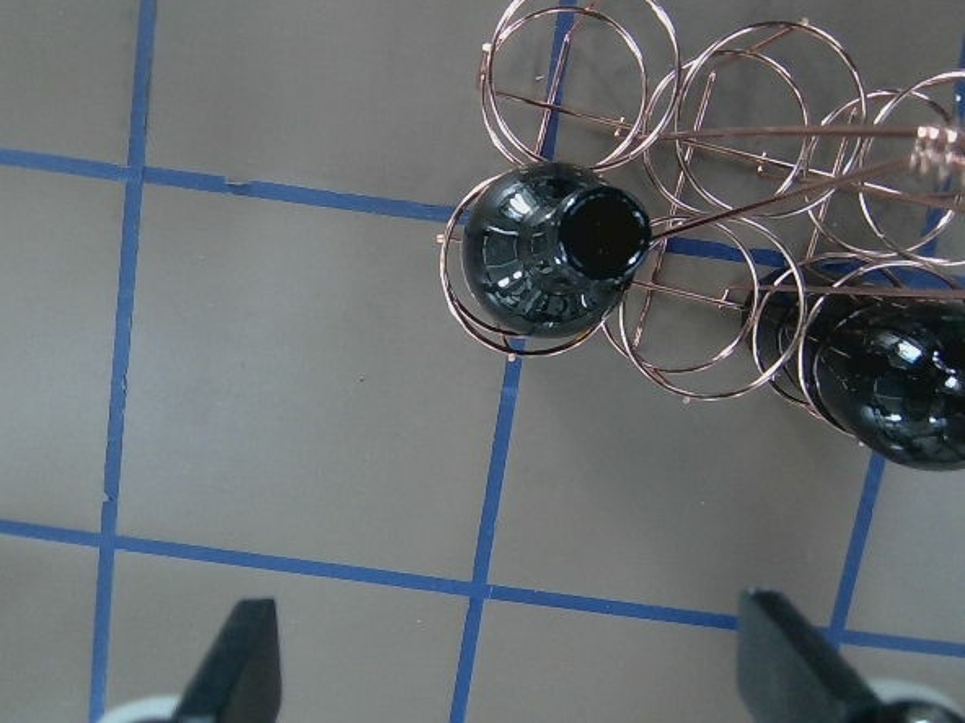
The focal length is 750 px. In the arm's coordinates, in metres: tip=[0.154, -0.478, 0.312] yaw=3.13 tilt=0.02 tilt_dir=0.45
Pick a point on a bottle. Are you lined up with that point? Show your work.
Bottle: at (558, 241)
Going straight down, the gripper lands at: (478, 373)
Gap right in the picture: about 0.019 m
Gap up in the picture: about 0.078 m
Picture right, in the arm's axes = (cos(yaw), sin(yaw)) = (cos(3.13), sin(3.13)) = (-1.000, 0.012)
Picture up, in the arm's axes = (-sin(yaw), cos(yaw)) = (-0.012, -1.000)
Move = gap right * picture right + gap up * picture up = 0.019 * (-1.000, 0.012) + 0.078 * (-0.012, -1.000) = (-0.020, -0.078) m
Target = tip + move = (0.154, -0.478) + (-0.020, -0.078) = (0.134, -0.556) m
Distance to move = sqrt((-0.020)^2 + (-0.078)^2) = 0.081 m
Lined up (within 0.02 m)? 0.081 >= 0.02, so no
